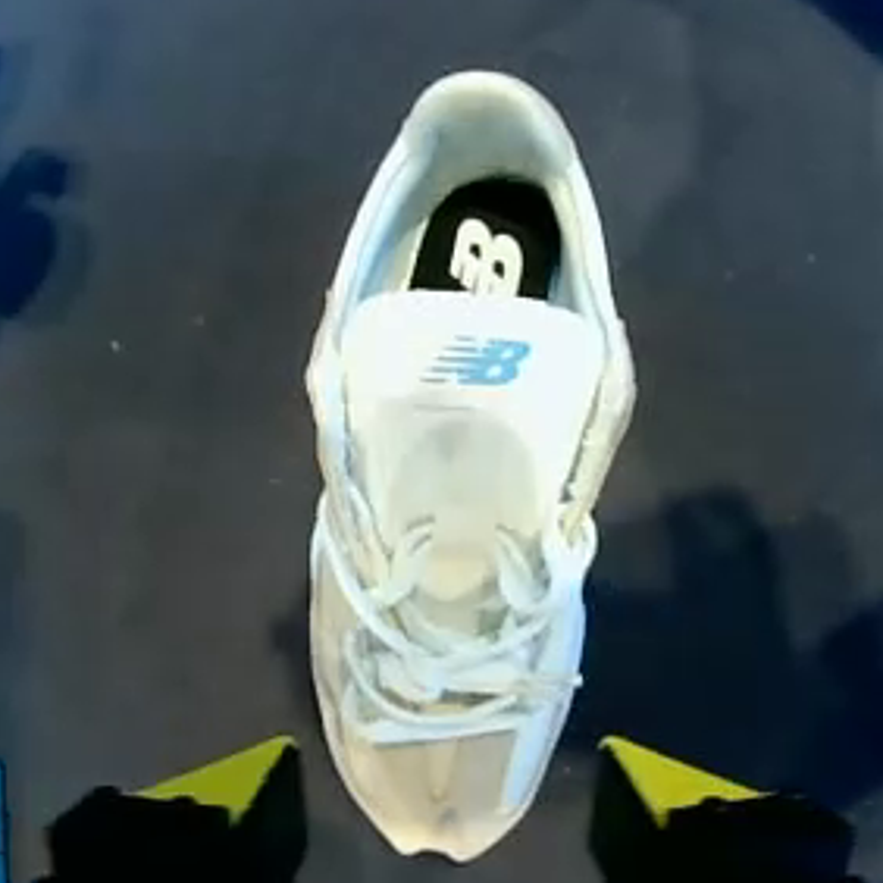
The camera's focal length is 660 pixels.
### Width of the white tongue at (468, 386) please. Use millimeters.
about 63 millimeters

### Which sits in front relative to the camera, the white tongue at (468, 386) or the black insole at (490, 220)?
the white tongue

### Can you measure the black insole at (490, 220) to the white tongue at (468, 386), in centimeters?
about 9.2 centimeters

